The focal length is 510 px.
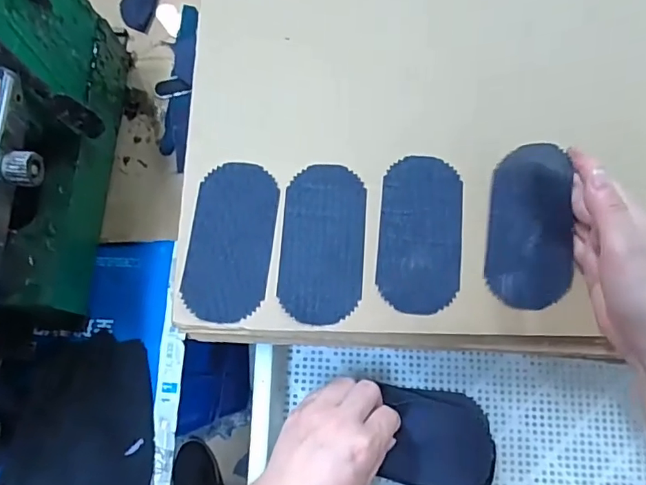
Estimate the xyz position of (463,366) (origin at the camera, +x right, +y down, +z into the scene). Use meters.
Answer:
(0.127, 0.112, 0.457)

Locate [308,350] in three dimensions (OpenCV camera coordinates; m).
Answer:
(-0.013, 0.099, 0.465)

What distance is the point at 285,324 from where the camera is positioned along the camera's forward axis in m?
0.397

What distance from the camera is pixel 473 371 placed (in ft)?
1.494

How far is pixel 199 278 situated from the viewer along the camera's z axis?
1.317ft

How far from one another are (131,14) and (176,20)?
0.185 ft

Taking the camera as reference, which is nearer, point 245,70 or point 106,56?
point 245,70

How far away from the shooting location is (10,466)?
0.475 metres

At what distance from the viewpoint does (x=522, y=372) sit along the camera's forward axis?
1.491 feet

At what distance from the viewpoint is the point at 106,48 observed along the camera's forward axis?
52.5 cm

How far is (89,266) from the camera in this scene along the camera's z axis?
1.727 feet

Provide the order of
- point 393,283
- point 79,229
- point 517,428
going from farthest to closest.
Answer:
1. point 79,229
2. point 517,428
3. point 393,283

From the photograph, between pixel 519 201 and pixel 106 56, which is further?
pixel 106 56

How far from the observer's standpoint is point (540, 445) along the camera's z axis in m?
0.442

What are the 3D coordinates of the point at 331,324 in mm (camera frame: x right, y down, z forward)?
(6, 65, 399)

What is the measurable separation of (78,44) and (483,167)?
0.389 meters

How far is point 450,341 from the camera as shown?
0.403 metres

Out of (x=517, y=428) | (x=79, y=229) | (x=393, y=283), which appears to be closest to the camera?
(x=393, y=283)

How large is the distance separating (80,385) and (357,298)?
29.7 cm

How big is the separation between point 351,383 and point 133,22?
496mm

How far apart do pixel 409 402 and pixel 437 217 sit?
158mm

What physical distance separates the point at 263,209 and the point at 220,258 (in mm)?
53
